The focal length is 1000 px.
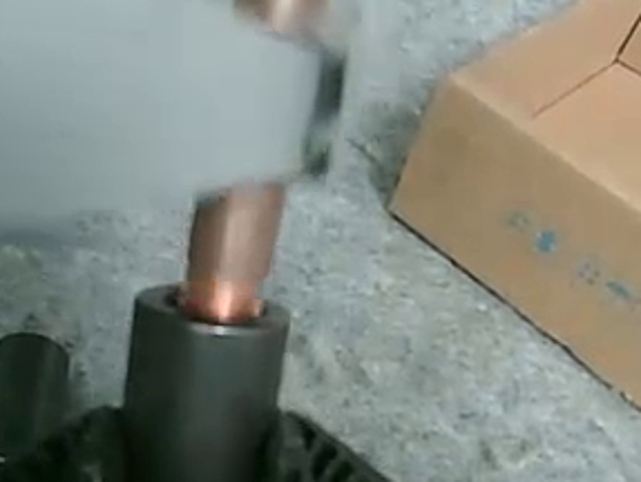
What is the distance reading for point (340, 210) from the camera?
0.30 m

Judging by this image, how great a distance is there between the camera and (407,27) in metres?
0.38

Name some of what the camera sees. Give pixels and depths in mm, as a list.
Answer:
- dark sleeve (199, 436): 114 mm

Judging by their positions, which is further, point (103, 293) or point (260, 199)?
point (103, 293)

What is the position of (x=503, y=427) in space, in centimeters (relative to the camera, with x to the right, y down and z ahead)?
(4.5, 4.6, 25.4)

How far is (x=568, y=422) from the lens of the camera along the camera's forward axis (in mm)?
261

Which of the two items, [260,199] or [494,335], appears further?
[494,335]

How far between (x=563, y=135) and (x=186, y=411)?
10.21 inches

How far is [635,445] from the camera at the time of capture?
26.1cm

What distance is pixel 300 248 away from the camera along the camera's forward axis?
0.922ft

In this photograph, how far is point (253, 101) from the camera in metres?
0.09

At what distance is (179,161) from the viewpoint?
0.08 meters

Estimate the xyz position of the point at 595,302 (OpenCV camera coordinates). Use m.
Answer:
(0.070, 0.016, 0.264)

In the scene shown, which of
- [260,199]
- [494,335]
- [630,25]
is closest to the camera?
[260,199]

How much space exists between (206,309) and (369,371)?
14.6cm

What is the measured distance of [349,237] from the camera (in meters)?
0.29

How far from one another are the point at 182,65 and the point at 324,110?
0.03 metres

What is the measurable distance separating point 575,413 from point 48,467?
0.18 meters
